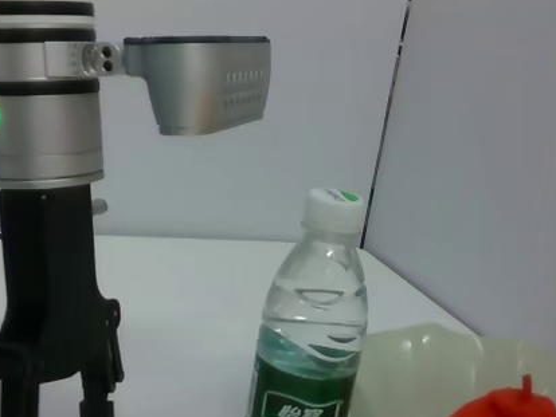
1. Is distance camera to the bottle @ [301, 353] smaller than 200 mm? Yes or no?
No
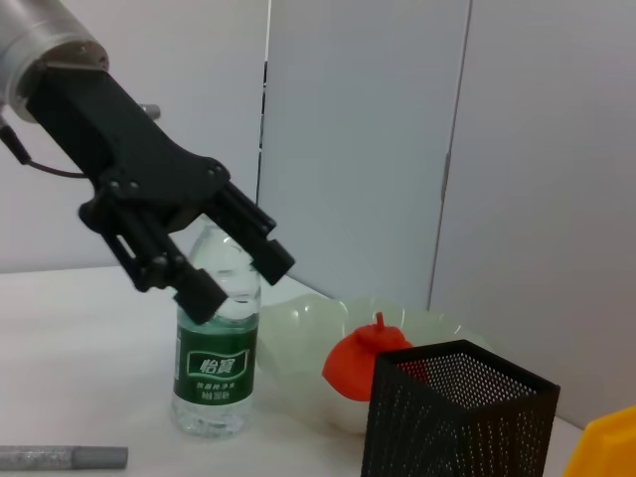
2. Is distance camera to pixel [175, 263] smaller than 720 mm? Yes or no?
Yes
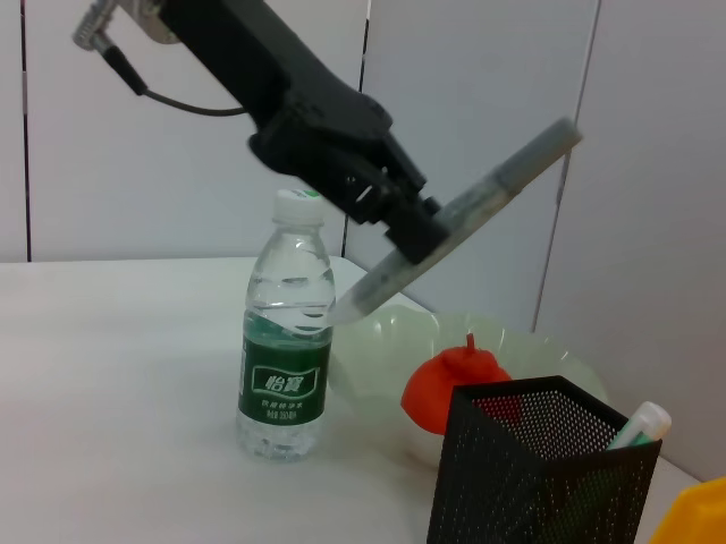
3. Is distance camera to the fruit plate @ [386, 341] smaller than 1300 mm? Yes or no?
Yes
